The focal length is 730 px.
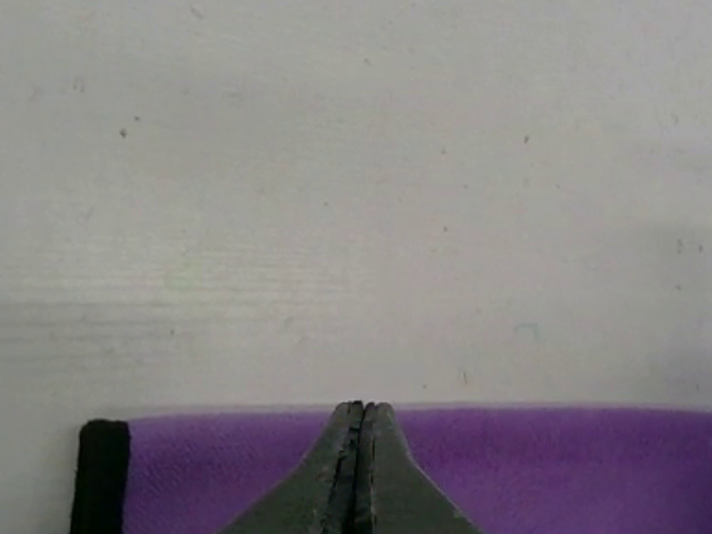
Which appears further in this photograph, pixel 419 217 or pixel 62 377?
pixel 419 217

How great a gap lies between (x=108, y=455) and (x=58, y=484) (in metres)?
0.016

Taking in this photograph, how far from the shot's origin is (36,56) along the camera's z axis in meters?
0.219

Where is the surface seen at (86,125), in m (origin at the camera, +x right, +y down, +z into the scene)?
(-0.080, -0.042, 0.223)

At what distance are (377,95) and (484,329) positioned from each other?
0.098 meters

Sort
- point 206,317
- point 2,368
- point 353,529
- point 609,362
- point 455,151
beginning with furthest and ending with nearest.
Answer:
1. point 609,362
2. point 455,151
3. point 206,317
4. point 2,368
5. point 353,529

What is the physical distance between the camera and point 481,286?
0.280 metres

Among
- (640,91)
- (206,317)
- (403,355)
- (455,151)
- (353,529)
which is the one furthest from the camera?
(640,91)

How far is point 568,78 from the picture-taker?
320 mm

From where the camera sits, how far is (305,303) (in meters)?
0.245

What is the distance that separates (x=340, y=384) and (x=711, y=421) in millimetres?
186

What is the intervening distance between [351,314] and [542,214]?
0.330 feet

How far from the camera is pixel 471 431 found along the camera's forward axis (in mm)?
262

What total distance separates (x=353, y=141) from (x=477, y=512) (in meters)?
0.143

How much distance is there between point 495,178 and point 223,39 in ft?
0.385

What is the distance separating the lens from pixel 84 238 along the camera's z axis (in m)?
0.217

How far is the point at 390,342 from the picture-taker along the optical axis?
0.846ft

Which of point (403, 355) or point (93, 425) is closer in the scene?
point (93, 425)

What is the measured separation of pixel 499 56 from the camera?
303mm

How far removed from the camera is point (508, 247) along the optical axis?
0.289m

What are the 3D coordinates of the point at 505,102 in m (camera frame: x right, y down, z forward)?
(0.062, -0.068, 0.300)

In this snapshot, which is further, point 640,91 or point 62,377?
point 640,91

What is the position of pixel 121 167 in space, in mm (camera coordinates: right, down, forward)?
(-71, -30, 225)
